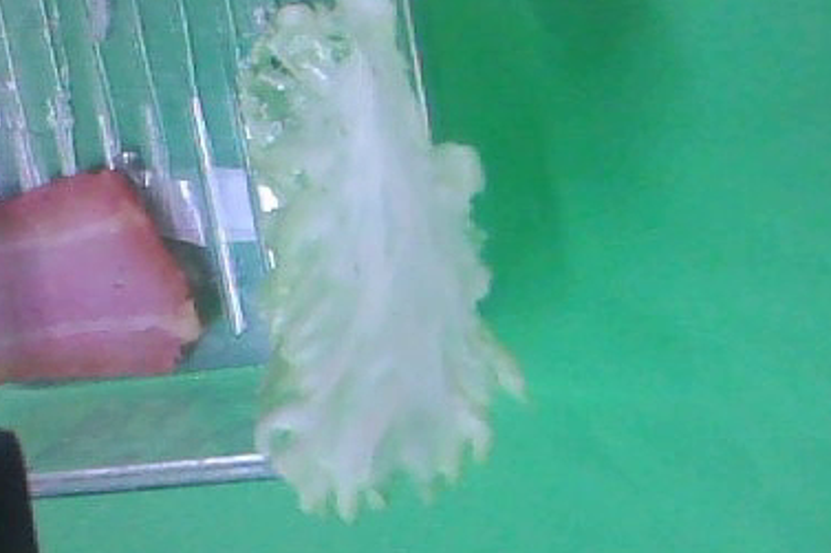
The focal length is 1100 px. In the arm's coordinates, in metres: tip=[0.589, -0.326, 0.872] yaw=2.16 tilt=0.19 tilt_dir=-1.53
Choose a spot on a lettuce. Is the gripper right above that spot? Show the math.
Lettuce: at (386, 371)
Where the gripper would land: (467, 346)
Offset right in the picture: about -0.015 m
Offset up in the picture: about -0.012 m
Picture right, in the arm's axes = (cos(yaw), sin(yaw)) = (cos(2.16), sin(2.16)) = (-0.556, 0.831)
Picture up, in the arm's axes = (-sin(yaw), cos(yaw)) = (-0.831, -0.556)
Move = offset right * picture right + offset up * picture up = -0.015 * (-0.556, 0.831) + (-0.012) * (-0.831, -0.556) = (0.018, -0.006) m
Goal = tip + move = (0.589, -0.326) + (0.018, -0.006) = (0.607, -0.332) m
Length of the move = sqrt(0.018^2 + (-0.006)^2) = 0.019 m
Lined up (within 0.02 m)? 0.019 < 0.02, so yes
